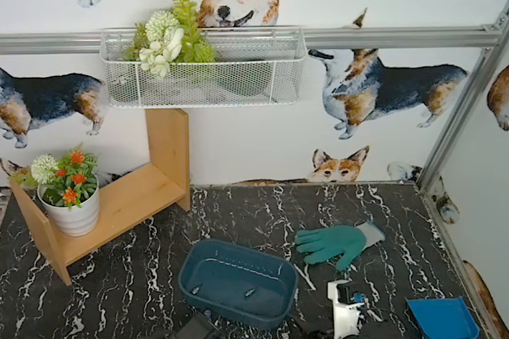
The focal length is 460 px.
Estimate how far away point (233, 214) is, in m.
1.188
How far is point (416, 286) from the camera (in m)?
1.040
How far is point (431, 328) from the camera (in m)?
0.961
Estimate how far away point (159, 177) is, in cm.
117.5
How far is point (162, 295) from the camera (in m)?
1.028
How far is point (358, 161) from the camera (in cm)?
123.7
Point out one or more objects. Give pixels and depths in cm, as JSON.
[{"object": "teal plastic storage box", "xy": [241, 284], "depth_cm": 105.3}, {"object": "wooden shelf", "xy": [128, 201], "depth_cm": 113.8}, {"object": "blue plastic dustpan", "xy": [443, 320], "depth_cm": 97.8}, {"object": "green work glove", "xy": [319, 245], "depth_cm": 109.8}, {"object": "white pot with flowers", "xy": [68, 188], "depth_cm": 94.1}]
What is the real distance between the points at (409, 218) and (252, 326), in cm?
52.7
